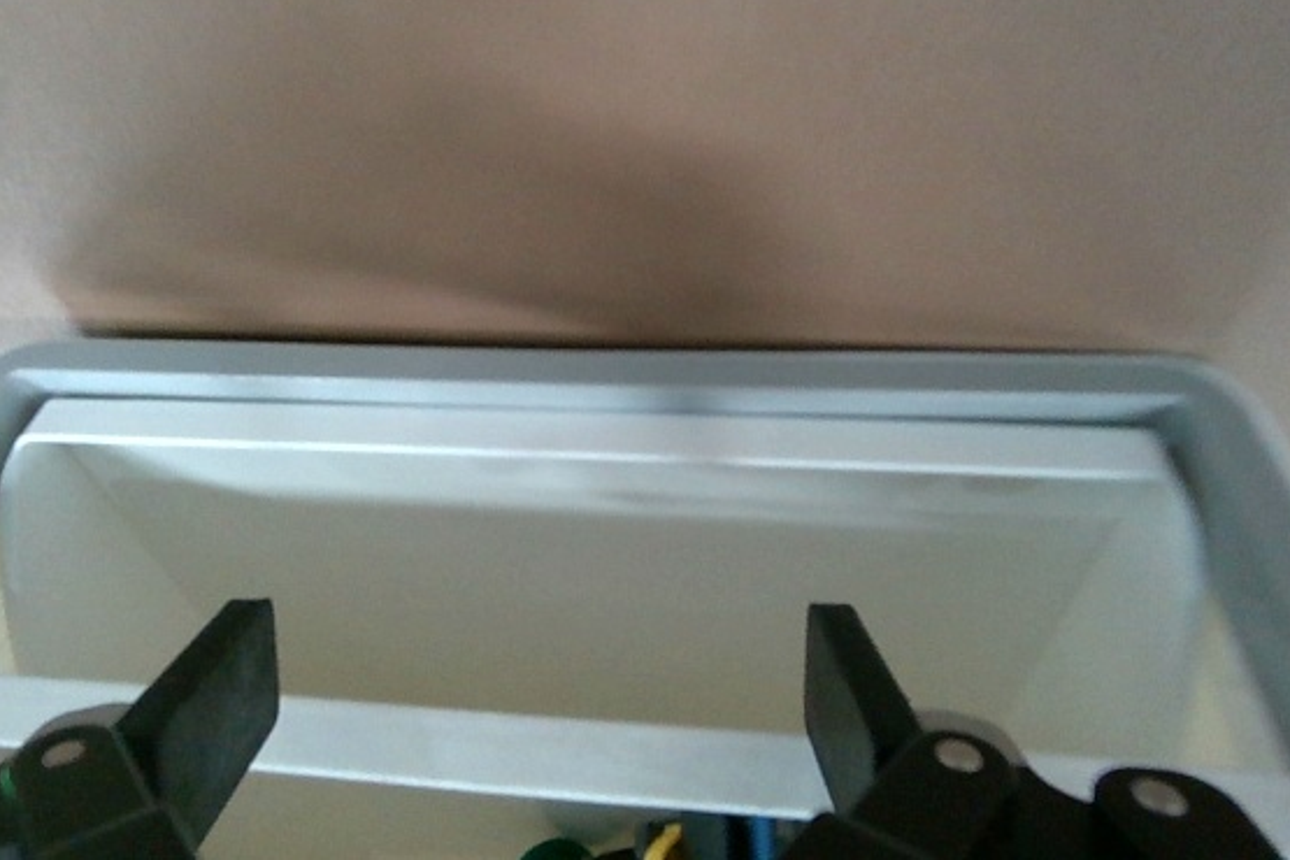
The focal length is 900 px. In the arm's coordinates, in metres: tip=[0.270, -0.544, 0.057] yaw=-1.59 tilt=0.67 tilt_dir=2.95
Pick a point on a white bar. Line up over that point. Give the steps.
White bar: at (545, 747)
Where the gripper would land: (573, 469)
Gap right in the picture: about 0.005 m, ignoring height (the point only appears left of the landing spot because of the viewpoint)
Gap up in the picture: about 0.008 m, ignoring height (the point only appears below the landing spot because of the viewpoint)
Picture right, in the arm's axes = (cos(yaw), sin(yaw)) = (cos(-1.59), sin(-1.59)) = (-0.019, -1.000)
Picture up, in the arm's axes = (-sin(yaw), cos(yaw)) = (1.000, -0.019)
Move = gap right * picture right + gap up * picture up = 0.005 * (-0.019, -1.000) + 0.008 * (1.000, -0.019) = (0.008, -0.005) m
Target = tip + move = (0.270, -0.544) + (0.008, -0.005) = (0.278, -0.549) m
Distance to move = sqrt(0.008^2 + (-0.005)^2) = 0.009 m
Already lined up (within 0.02 m)? 0.009 < 0.02, so yes
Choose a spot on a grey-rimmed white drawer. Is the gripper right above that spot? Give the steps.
Grey-rimmed white drawer: at (545, 377)
Where the gripper would land: (573, 469)
Gap right in the picture: about -0.007 m
Gap up in the picture: about 0.013 m
Picture right, in the arm's axes = (cos(yaw), sin(yaw)) = (cos(-1.59), sin(-1.59)) = (-0.019, -1.000)
Picture up, in the arm's axes = (-sin(yaw), cos(yaw)) = (1.000, -0.019)
Move = gap right * picture right + gap up * picture up = -0.007 * (-0.019, -1.000) + 0.013 * (1.000, -0.019) = (0.013, 0.007) m
Target = tip + move = (0.270, -0.544) + (0.013, 0.007) = (0.283, -0.537) m
Distance to move = sqrt(0.013^2 + 0.007^2) = 0.015 m
Lined up (within 0.02 m)? 0.015 < 0.02, so yes
